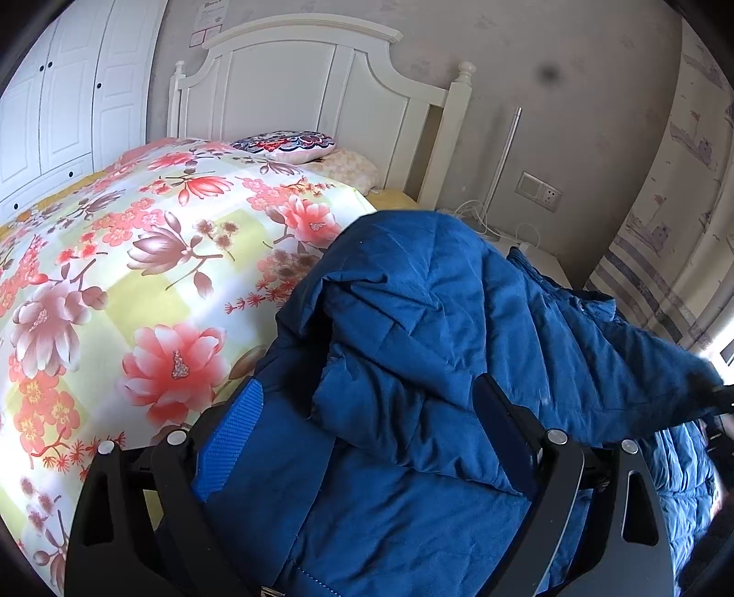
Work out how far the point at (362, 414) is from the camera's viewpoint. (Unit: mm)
The point at (362, 414) sits about 120 millimetres away.
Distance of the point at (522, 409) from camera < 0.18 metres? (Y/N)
Y
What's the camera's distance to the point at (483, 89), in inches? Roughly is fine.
The camera is 28 inches from the point at (483, 89).
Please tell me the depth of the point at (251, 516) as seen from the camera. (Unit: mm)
Roughly 89 millimetres from the viewpoint.
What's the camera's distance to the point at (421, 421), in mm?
The depth is 122 millimetres.
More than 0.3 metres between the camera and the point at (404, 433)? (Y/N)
N
